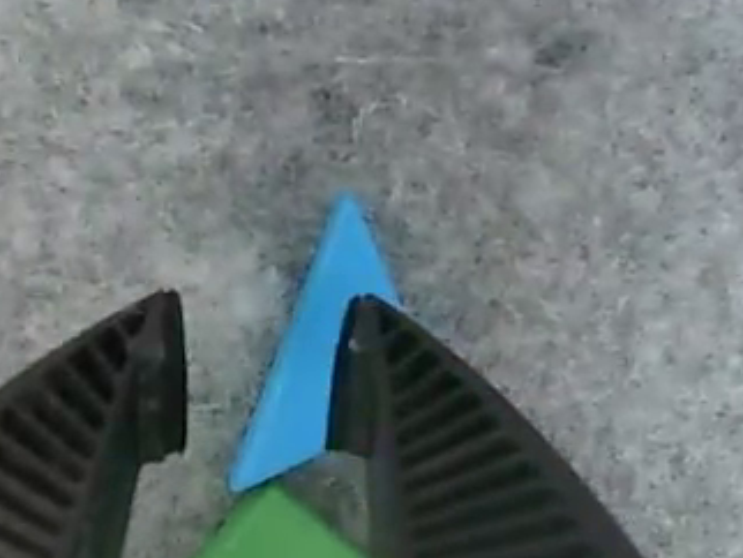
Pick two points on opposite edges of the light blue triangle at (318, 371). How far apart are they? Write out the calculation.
Actual size: about 3.9 cm
Opposite edges: (279, 473), (373, 233)
Size in pixels = sqrt((373 - 279)^2 + (473 - 233)^2) = 258 px
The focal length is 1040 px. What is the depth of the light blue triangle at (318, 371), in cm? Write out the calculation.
Depth = focal length * actual size / size in pixels = 1040 * 3.9 / 258 = 15.7 cm
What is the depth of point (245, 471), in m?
0.157
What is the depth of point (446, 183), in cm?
16.8
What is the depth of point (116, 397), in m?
0.112
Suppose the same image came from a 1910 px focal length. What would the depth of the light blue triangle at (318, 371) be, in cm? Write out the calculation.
Depth = focal length * actual size / size in pixels = 1910 * 3.9 / 258 = 28.9 cm
